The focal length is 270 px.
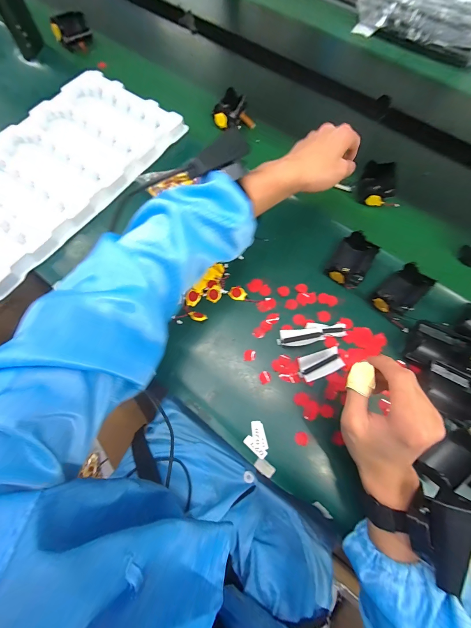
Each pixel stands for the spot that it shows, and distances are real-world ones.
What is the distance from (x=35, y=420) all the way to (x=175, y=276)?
0.507 ft

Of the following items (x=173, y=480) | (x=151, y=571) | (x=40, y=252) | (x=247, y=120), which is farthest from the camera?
(x=247, y=120)

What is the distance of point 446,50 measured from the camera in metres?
0.61

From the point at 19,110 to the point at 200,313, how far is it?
0.62 metres

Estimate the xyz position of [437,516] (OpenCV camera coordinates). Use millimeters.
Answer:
(173, 174, 227)

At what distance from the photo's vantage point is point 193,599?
8.69 inches

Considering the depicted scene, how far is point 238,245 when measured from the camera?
1.011 ft

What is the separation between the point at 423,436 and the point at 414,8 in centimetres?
90.5

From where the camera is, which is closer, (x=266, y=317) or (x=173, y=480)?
(x=266, y=317)

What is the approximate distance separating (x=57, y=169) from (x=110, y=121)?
0.452ft

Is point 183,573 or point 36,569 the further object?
point 183,573

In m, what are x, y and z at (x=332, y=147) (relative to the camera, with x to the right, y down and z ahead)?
(0.115, -0.198, 0.315)

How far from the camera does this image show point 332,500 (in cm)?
30.9

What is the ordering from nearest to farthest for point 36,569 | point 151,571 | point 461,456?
point 36,569 → point 151,571 → point 461,456

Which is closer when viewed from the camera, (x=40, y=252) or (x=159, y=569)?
(x=159, y=569)

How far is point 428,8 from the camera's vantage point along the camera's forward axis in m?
0.59

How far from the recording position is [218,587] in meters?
0.24

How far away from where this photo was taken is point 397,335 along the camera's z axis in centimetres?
37.4

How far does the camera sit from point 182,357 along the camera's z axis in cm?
36.0

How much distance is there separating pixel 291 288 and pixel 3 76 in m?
0.74

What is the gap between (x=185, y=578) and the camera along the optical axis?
222 millimetres

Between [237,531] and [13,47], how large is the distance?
1018 millimetres

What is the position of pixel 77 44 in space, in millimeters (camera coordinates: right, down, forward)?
(-347, -594, 585)
